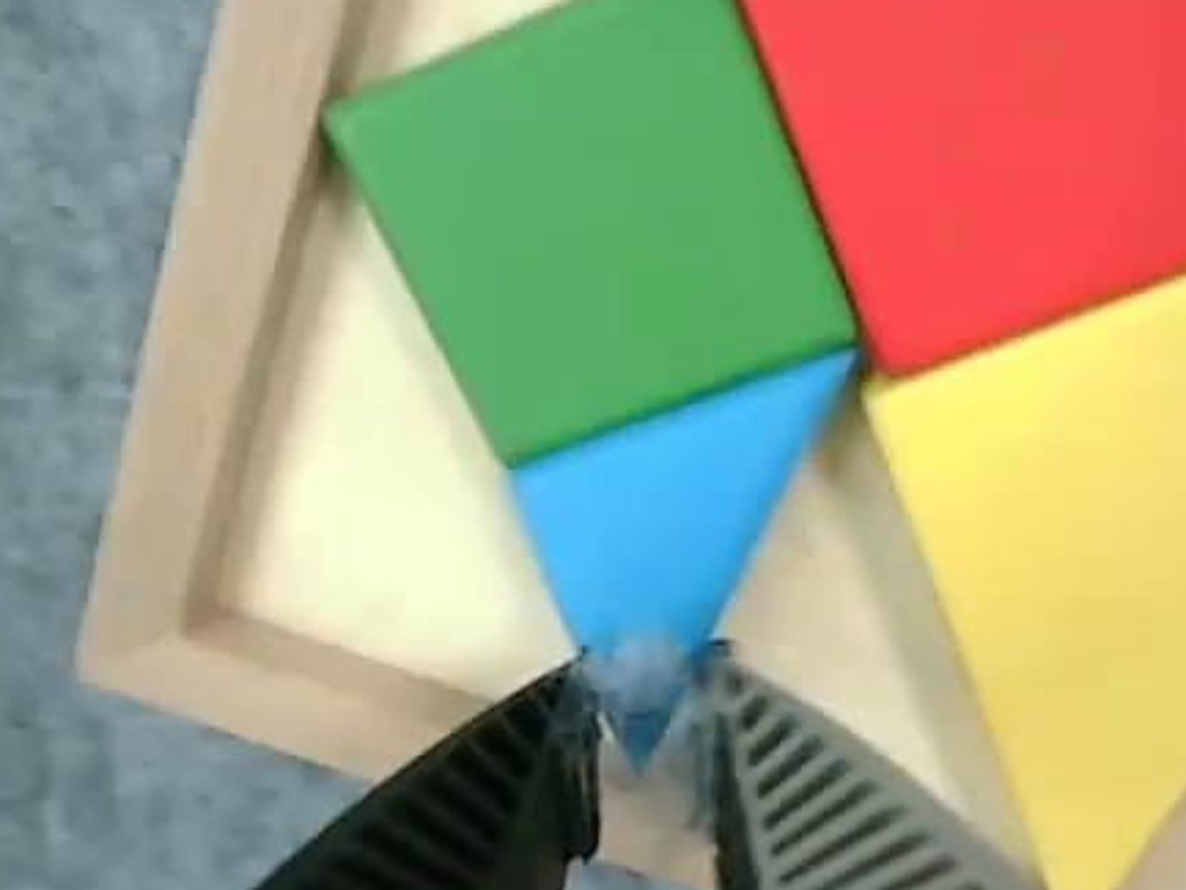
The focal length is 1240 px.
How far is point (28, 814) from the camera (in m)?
0.149
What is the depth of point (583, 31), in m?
0.100
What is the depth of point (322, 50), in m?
0.104
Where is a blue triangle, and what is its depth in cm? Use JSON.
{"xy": [671, 501], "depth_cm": 11.4}
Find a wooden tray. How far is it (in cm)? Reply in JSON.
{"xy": [231, 267], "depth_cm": 11.3}
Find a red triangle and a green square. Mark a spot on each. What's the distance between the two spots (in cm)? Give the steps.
Red triangle: at (1110, 75), depth ≈ 9.8 cm
Green square: at (588, 199), depth ≈ 10.5 cm
Gap across the image ≈ 4.2 cm
Depth gap = 10.5 − 9.8 = 0.7 cm
Straight-line distance = √(gap across the image² + depth gap²) = √(4.2² + 0.7²) = 4.3 cm
